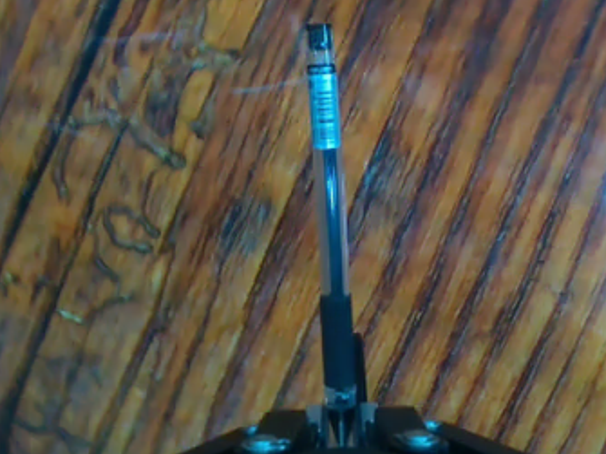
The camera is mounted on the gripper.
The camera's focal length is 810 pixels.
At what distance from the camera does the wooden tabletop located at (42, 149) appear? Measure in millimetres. ~363 millimetres.
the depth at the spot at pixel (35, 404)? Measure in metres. ~0.387 metres.
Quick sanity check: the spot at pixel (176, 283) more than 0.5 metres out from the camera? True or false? False.
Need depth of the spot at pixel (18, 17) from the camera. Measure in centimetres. ~35.2 centimetres.
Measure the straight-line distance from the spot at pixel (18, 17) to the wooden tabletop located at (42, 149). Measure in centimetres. ~5.6 centimetres.
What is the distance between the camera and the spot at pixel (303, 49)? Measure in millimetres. ~342 millimetres.
